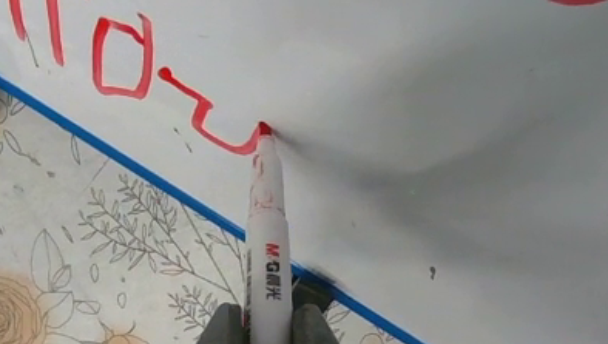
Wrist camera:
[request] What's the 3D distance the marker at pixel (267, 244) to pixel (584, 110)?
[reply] 6.8 centimetres
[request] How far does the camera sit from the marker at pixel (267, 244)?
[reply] 14.0 centimetres
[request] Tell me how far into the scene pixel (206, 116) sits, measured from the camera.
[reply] 19.5 centimetres
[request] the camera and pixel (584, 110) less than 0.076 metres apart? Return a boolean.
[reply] False
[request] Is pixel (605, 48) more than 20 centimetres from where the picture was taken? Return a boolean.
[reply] False
